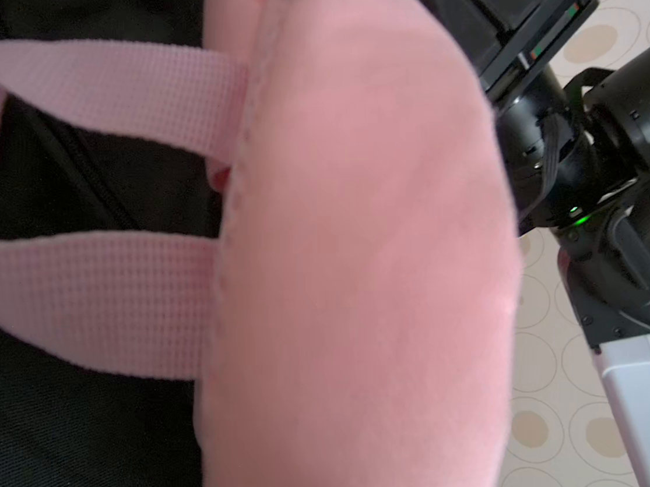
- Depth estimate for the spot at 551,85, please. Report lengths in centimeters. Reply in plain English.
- Along the camera's viewing axis, the spot at 551,85 is 22.3cm out.
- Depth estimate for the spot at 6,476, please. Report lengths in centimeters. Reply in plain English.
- Along the camera's viewing axis, the spot at 6,476 is 12.6cm out.
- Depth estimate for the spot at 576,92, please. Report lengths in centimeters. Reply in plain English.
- Along the camera's viewing axis, the spot at 576,92 is 25.7cm out.
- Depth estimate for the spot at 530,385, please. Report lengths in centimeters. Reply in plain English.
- Along the camera's viewing axis, the spot at 530,385 is 77.1cm out.
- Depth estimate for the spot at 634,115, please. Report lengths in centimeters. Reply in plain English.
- Along the camera's viewing axis, the spot at 634,115 is 23.3cm out.
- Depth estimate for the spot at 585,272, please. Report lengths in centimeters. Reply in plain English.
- Along the camera's viewing axis, the spot at 585,272 is 25.2cm out.
